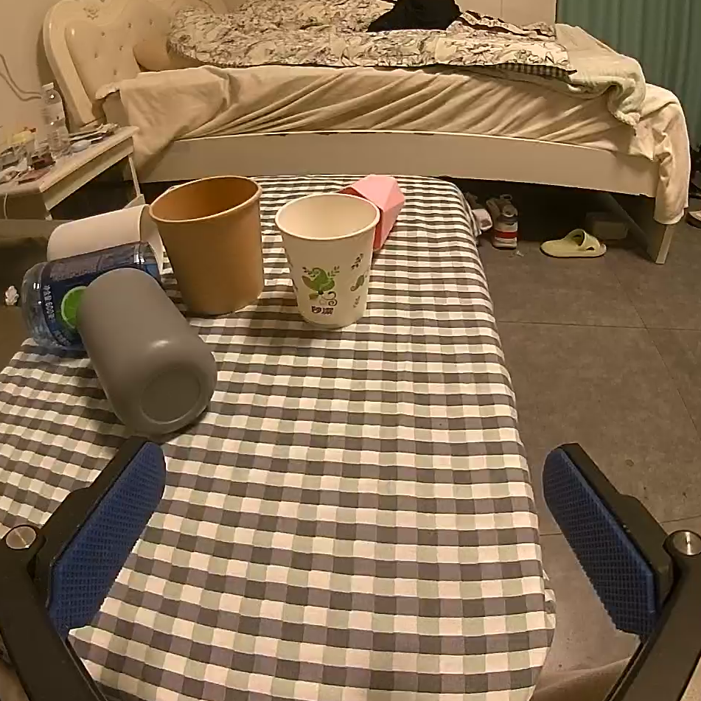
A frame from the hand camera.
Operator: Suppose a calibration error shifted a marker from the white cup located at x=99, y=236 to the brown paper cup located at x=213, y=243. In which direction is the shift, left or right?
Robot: Right
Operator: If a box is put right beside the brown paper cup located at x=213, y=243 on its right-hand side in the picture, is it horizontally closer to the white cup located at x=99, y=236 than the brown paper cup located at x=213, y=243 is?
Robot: No
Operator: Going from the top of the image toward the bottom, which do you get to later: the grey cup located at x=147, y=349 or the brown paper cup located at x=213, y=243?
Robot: The grey cup
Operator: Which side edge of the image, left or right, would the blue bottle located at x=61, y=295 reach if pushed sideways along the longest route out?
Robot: Right
